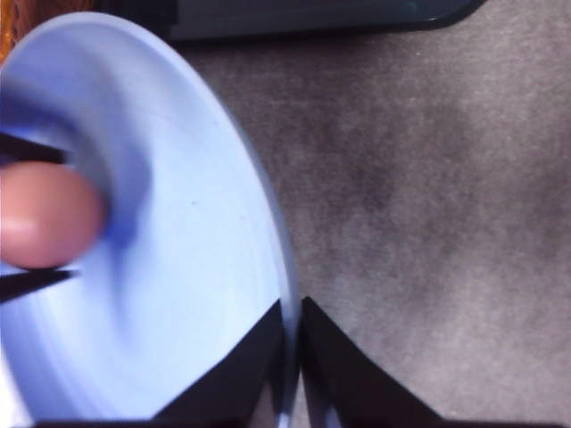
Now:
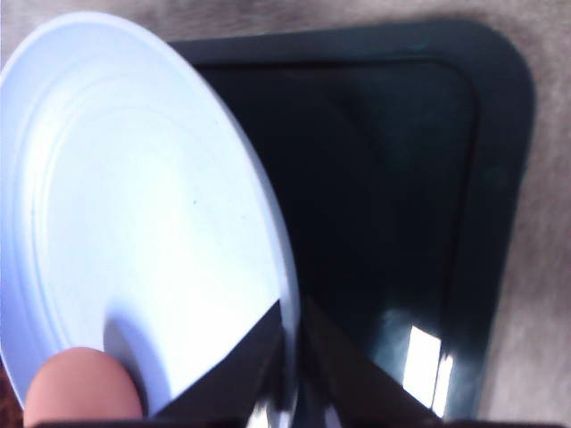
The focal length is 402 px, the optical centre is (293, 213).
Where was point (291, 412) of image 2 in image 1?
on the gripper
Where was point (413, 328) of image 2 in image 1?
out of view
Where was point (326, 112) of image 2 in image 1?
out of view
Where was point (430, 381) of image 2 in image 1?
out of view
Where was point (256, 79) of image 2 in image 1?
out of view
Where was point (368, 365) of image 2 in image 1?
on the gripper
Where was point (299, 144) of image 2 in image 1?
out of view
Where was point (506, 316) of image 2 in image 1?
out of view
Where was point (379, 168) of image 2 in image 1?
out of view
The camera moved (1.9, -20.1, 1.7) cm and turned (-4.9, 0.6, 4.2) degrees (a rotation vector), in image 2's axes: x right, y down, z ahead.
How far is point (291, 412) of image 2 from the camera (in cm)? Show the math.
Match in image 1: it moves with the camera, so can't triangulate
Estimated depth ≈ 9.8 cm
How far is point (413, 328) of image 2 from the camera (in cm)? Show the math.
Match in image 1: out of view, so can't triangulate
Estimated depth ≈ 12.3 cm
